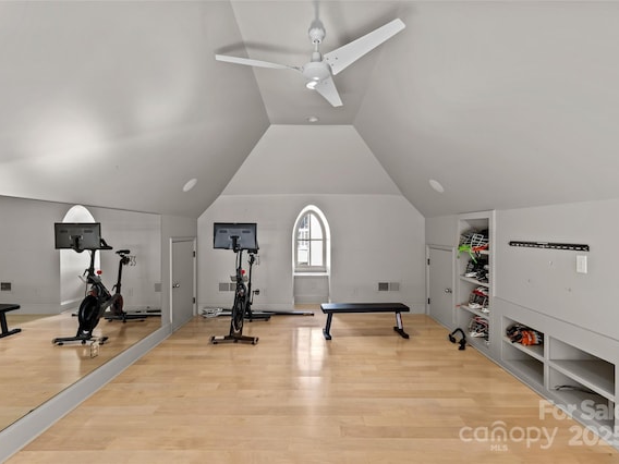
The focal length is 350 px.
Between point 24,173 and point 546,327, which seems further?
point 546,327

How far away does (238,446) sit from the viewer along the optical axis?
2638mm

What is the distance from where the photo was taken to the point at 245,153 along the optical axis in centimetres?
567

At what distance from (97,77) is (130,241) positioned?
7.96 ft

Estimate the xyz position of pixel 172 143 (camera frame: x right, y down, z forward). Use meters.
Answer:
(-1.46, -0.94, 3.66)

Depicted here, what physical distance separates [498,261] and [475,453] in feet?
7.81

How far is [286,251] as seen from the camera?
6.93 metres

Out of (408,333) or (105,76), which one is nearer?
(105,76)

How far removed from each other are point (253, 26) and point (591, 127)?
103 inches

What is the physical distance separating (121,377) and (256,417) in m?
1.81

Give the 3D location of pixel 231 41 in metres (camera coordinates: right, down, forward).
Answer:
(-0.70, -1.69, 3.08)

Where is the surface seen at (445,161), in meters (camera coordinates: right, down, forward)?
(1.61, -0.84, 4.16)

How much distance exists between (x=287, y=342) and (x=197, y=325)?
1832mm

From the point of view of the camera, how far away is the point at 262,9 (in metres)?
2.72

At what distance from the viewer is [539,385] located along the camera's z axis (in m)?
3.45

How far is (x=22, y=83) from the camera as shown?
1878mm

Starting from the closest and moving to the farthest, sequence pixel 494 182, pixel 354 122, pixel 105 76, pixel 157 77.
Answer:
1. pixel 105 76
2. pixel 157 77
3. pixel 494 182
4. pixel 354 122

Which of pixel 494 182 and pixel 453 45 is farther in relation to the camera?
pixel 494 182

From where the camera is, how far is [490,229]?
14.4 feet

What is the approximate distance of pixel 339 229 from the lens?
22.9ft

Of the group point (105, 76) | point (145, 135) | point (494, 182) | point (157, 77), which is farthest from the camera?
point (494, 182)

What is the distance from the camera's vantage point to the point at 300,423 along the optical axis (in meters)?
2.94

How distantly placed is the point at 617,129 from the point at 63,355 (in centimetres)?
462
